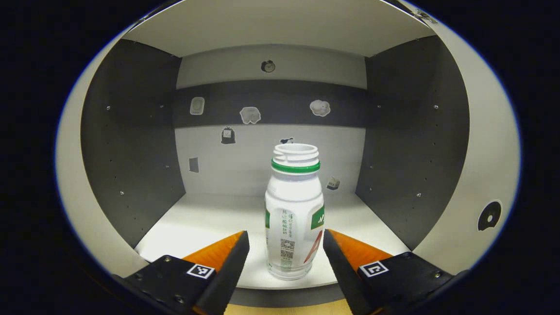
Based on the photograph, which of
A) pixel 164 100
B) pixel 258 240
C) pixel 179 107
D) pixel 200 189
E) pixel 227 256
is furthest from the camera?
pixel 200 189

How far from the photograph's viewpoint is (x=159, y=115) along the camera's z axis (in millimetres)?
269

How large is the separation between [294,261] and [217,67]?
0.453 meters

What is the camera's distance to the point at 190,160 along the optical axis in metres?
0.370

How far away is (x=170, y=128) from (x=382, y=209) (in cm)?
55.9

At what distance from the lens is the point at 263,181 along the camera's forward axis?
0.394 m

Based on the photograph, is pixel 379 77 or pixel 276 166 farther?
pixel 379 77

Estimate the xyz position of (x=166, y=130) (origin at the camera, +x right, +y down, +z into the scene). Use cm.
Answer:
(-28.5, -7.7, 30.9)

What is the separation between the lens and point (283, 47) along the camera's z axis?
0.297 meters

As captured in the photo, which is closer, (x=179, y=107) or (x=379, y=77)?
(x=379, y=77)

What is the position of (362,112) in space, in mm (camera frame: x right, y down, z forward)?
(213, -136, 350)

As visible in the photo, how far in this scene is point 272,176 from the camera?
0.393 feet

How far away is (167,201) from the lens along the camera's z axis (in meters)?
0.297

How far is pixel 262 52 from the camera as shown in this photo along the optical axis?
0.300 m

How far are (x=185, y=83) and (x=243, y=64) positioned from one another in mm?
162

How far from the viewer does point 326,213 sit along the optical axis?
0.326m

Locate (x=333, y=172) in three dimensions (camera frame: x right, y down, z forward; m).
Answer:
(0.142, 0.044, 0.395)

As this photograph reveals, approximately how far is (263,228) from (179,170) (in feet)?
0.970

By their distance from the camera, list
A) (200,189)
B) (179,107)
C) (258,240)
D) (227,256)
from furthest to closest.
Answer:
(200,189) → (179,107) → (258,240) → (227,256)

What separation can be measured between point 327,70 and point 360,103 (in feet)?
0.422

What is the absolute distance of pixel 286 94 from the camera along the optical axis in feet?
1.098

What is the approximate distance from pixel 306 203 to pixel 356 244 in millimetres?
63

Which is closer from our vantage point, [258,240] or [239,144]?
[258,240]
